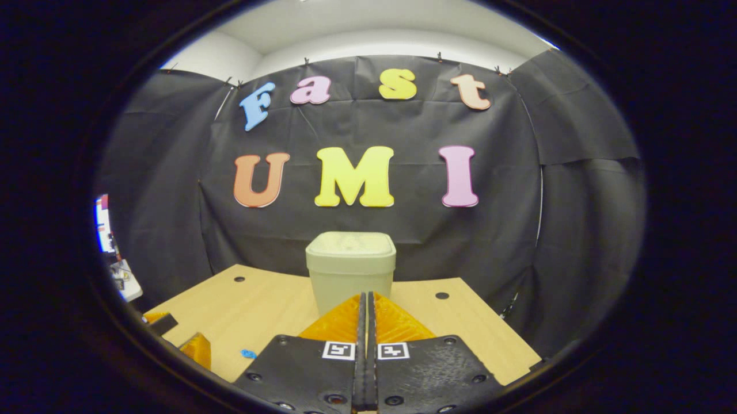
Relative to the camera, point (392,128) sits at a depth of 74.5 centimetres.
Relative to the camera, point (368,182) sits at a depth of 76.7 centimetres.
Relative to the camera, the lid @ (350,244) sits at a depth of 42.1 centimetres.
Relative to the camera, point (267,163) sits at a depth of 74.6 centimetres.
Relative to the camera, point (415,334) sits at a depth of 7.9 centimetres.
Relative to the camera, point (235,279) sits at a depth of 60.7 centimetres.
